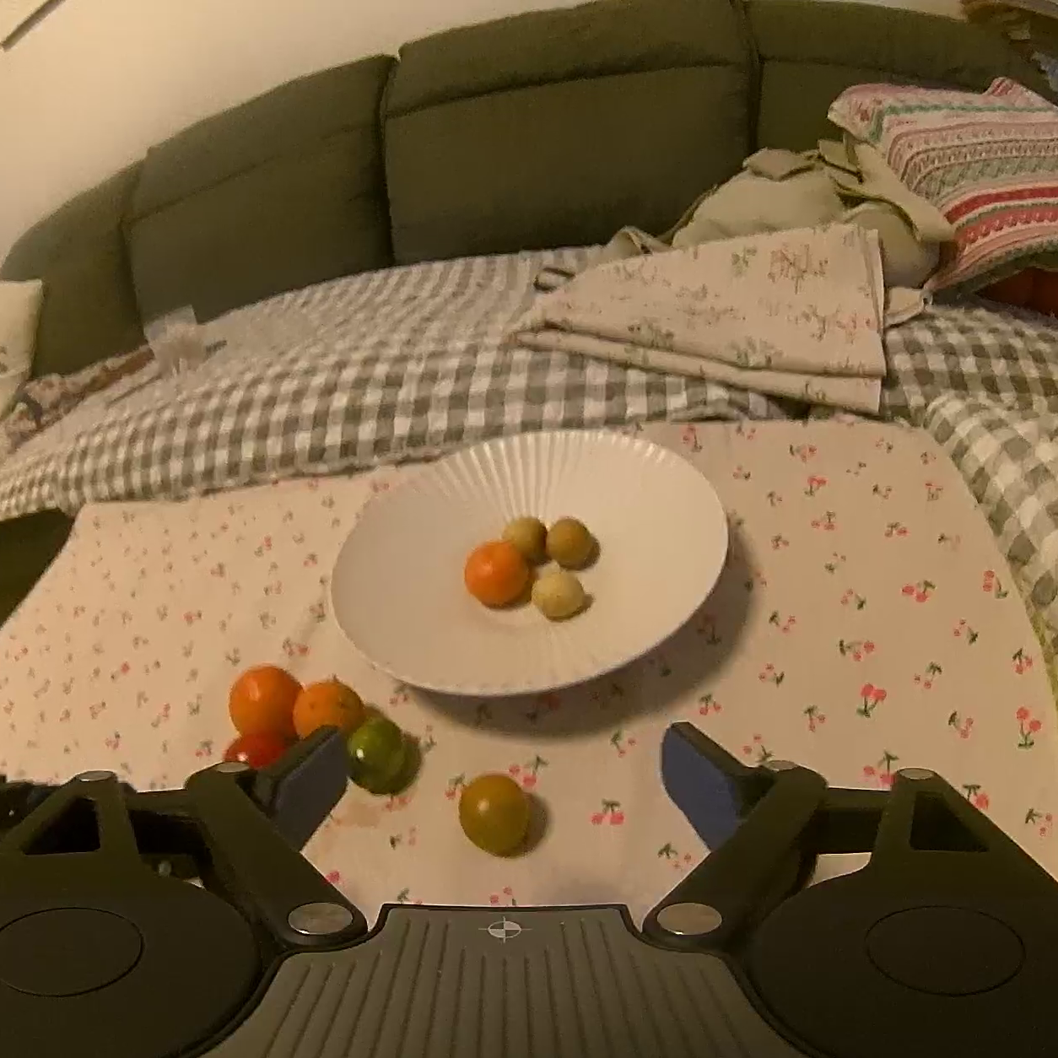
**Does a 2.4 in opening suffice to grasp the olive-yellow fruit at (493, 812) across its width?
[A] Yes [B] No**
[A]

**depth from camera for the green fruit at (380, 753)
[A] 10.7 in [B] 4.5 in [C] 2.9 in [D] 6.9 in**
[A]

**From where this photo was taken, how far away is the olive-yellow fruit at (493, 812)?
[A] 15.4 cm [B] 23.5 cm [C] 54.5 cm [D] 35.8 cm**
[B]

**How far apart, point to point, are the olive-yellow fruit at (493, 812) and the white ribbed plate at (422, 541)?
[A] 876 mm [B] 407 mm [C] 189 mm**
[C]

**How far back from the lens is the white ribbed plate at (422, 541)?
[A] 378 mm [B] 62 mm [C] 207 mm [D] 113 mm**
[A]

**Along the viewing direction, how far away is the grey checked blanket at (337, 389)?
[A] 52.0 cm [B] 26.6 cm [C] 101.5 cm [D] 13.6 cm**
[A]

